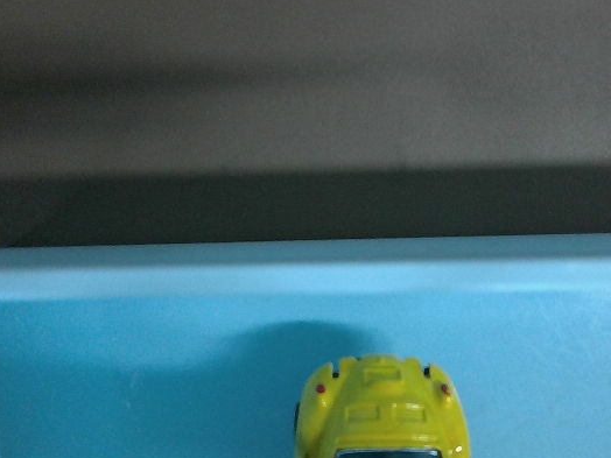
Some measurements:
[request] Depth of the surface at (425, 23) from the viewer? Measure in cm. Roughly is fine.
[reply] 17 cm
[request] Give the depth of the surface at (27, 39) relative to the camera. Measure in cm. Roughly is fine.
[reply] 18 cm
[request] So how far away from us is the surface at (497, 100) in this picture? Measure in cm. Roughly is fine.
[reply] 17 cm
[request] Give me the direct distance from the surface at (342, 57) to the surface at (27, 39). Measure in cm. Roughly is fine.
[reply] 10 cm
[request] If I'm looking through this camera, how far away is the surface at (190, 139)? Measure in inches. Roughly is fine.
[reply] 7 in
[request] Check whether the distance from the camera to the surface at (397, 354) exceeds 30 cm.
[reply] no
